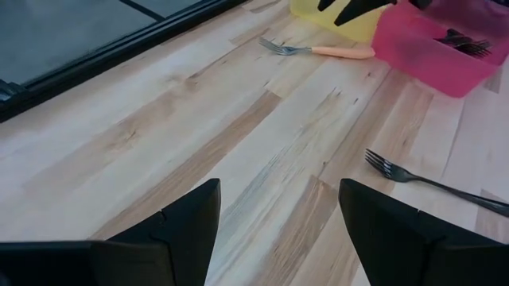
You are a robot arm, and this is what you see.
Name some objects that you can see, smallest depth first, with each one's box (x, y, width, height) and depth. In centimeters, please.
black fork: [365, 149, 144, 69]; 30.7 cm
pink plastic bin: [372, 0, 137, 98]; 40.1 cm

